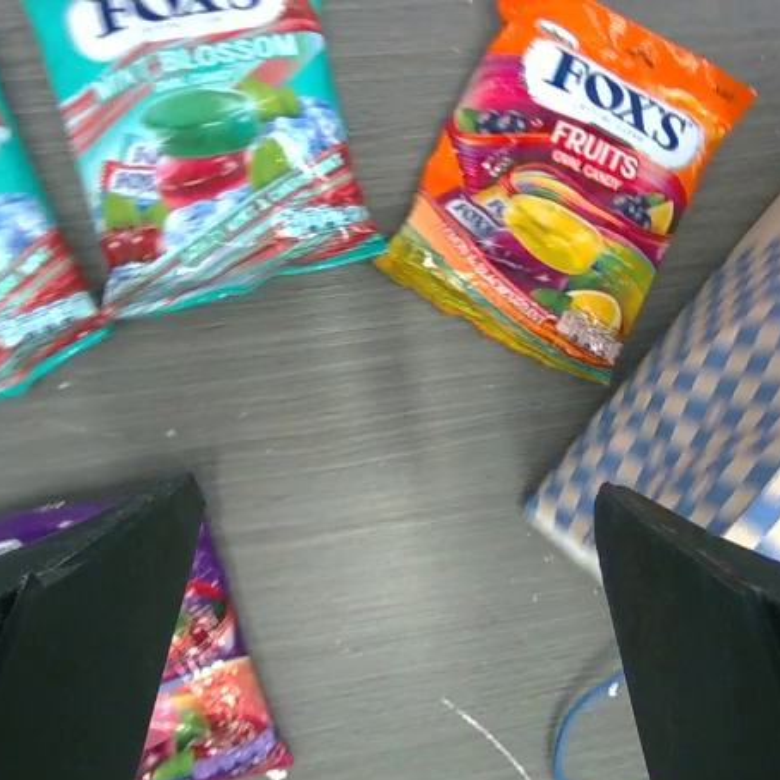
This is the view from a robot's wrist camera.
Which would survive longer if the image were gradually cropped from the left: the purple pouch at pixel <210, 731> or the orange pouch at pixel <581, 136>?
the orange pouch

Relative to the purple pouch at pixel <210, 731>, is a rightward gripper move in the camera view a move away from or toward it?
away from

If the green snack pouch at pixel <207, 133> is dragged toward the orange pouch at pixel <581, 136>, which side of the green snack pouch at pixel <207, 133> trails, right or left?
left

